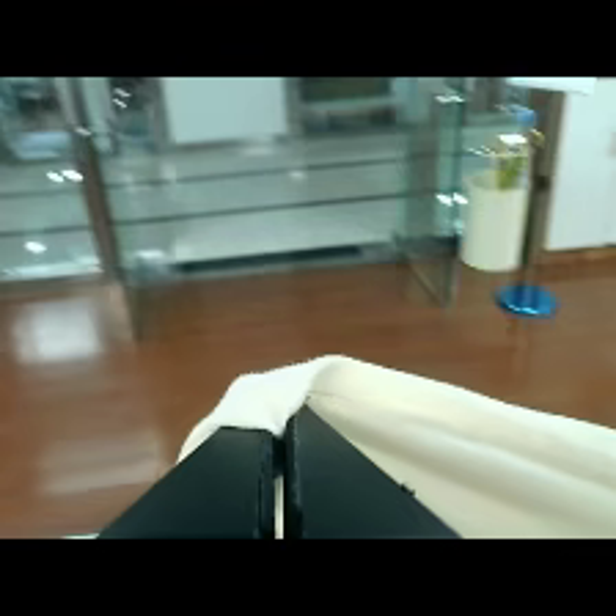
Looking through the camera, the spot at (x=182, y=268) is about 1.59 metres away.
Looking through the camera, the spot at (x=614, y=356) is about 1.24 metres away.
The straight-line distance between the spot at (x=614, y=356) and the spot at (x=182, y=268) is 0.95 metres.
